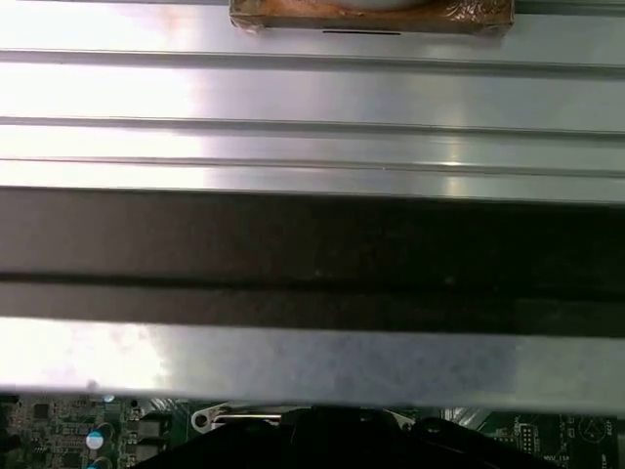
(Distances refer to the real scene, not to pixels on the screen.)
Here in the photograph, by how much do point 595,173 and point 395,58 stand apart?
13.2 cm

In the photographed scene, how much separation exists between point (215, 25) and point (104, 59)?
66mm

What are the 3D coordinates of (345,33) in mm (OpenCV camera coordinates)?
(20, -117, 219)

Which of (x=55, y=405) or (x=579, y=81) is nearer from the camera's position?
(x=55, y=405)

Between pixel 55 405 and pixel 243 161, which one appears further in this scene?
pixel 243 161

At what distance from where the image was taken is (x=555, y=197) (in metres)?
0.22

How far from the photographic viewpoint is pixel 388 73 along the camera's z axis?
8.63 inches

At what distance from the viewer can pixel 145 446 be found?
16.9cm

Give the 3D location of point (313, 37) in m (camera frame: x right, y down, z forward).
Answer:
(0.002, -0.114, 0.219)

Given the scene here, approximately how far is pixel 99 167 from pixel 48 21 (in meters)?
0.09

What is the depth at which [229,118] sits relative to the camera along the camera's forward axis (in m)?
0.22

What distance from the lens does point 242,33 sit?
0.718 ft

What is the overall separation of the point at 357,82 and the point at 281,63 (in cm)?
4.4

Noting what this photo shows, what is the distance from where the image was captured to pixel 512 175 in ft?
0.72

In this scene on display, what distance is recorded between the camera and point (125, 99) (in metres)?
0.22

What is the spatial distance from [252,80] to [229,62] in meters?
0.02

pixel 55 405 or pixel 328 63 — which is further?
pixel 328 63

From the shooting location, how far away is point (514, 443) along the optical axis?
0.574ft

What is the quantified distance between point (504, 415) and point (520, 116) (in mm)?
159

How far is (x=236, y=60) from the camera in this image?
219mm

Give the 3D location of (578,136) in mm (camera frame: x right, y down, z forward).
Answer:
(153, -58, 219)
